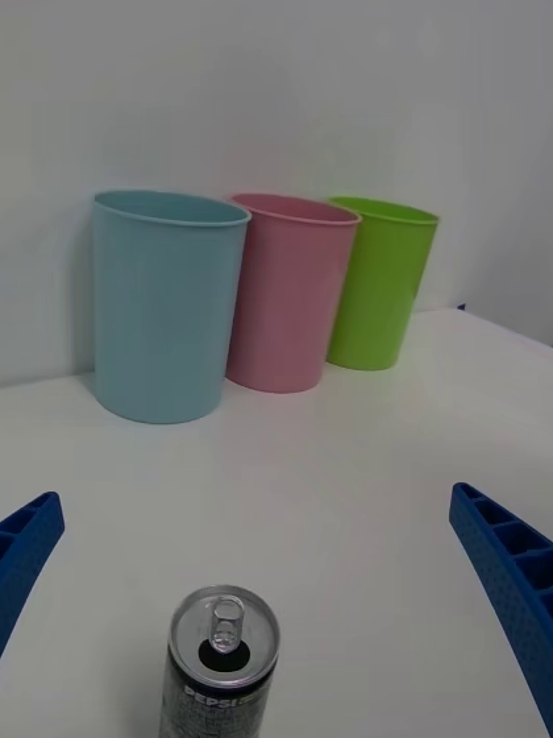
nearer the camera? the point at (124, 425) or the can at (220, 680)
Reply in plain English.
It's the can at (220, 680).
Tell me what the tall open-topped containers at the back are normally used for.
Holding rubbish
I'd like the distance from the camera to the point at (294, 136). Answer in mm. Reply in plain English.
Around 679mm.
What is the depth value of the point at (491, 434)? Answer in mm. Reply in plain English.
The camera is 645mm from the point at (491, 434).
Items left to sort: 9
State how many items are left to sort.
There are 9 items left to sort.
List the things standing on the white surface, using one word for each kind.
Bins, can
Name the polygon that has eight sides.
An octagon
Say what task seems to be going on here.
Throwing away an empty can
